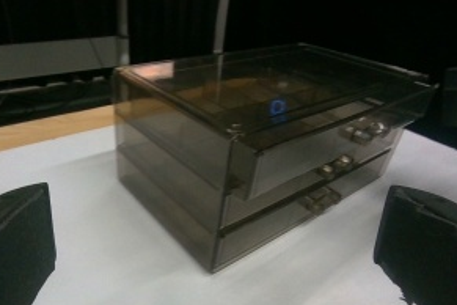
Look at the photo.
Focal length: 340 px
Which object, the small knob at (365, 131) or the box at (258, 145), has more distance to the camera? the small knob
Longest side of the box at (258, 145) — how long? 262mm
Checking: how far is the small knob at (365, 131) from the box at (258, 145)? 104mm
